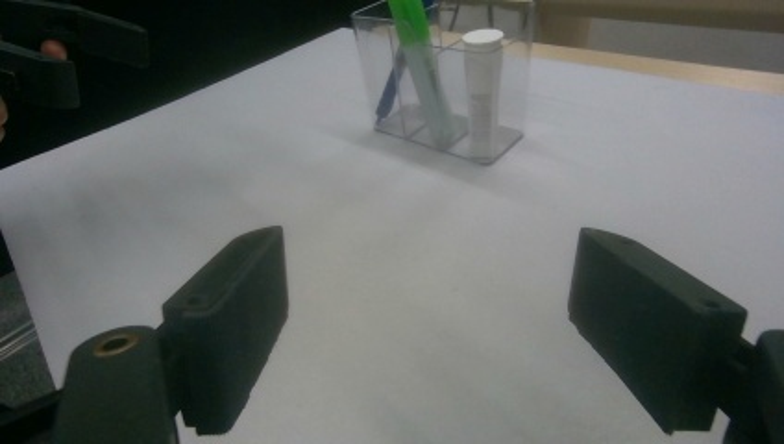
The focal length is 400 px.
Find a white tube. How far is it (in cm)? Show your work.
Location: (483, 39)
Opposite edges: (482, 30), (482, 158)
Size in pixels = 158 - 30 = 128 px
Real size ≈ 8.8 cm
Depth = focal length × real size / size in pixels = 400 × 8.8 / 128 = 27.5 cm
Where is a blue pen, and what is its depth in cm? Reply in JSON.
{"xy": [391, 87], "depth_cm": 32.8}
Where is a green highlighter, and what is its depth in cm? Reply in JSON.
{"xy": [413, 24], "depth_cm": 28.3}
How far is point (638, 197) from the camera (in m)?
0.260
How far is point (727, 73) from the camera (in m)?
0.409
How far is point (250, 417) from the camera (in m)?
0.187
